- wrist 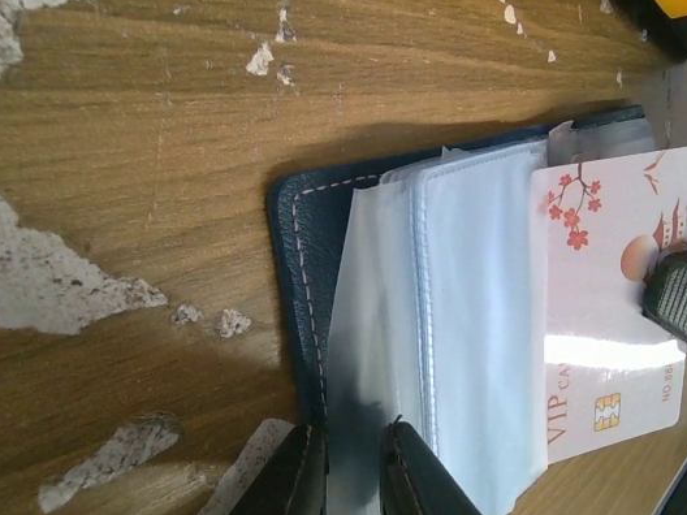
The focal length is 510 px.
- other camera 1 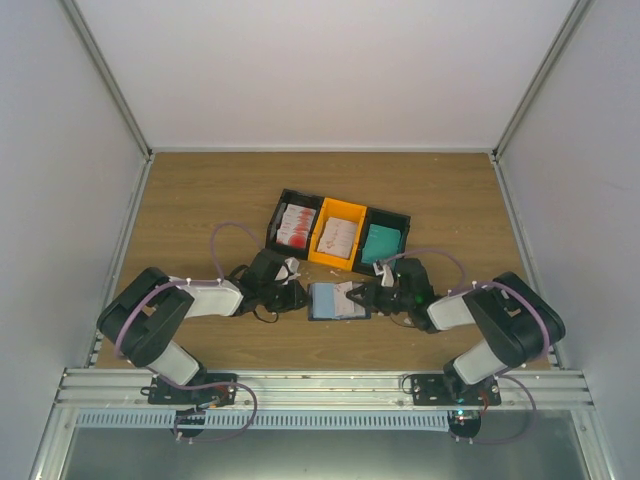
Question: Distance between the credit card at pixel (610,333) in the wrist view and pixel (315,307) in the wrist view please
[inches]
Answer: 3.7

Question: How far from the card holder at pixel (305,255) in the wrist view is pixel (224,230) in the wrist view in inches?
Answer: 0.6

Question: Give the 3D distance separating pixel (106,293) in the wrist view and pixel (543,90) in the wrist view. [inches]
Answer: 4.8

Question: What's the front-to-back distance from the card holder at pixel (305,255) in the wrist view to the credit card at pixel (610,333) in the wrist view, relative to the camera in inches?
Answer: 2.1

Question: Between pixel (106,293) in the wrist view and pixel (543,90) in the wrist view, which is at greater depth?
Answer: pixel (543,90) in the wrist view

